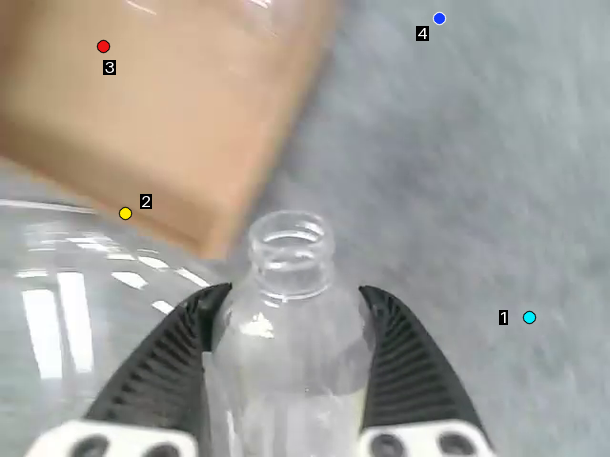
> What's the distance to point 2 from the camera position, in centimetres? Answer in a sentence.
Looking through the camera, point 2 is about 25.8 cm away.
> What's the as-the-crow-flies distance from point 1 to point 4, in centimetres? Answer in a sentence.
The Euclidean distance from point 1 to point 4 measures 22.4 cm.
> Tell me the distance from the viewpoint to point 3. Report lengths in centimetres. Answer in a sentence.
Point 3 has a depth from the camera of 25.6 cm.
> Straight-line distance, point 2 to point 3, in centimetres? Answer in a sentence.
As the crow flies, point 2 to point 3 is 10.0 cm.
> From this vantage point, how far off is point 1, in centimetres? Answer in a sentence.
Seen from the camera, point 1 lies at a depth of 31.1 cm.
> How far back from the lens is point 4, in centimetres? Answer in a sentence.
Point 4 lies at roughly 30.7 cm from the camera.
